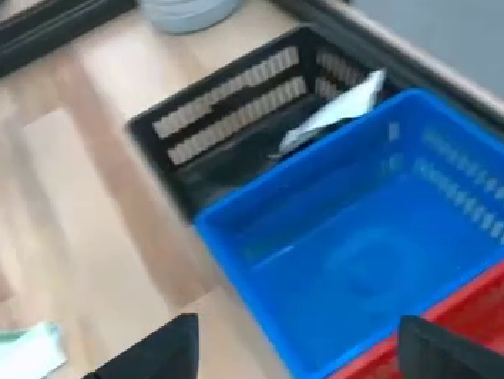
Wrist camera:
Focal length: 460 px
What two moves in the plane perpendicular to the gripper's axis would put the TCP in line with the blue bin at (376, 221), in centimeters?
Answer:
You'd move 6.5 cm to the right and 2.8 cm down.
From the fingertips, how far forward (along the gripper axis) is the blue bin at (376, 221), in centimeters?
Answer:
About 18.1 cm, forward only.
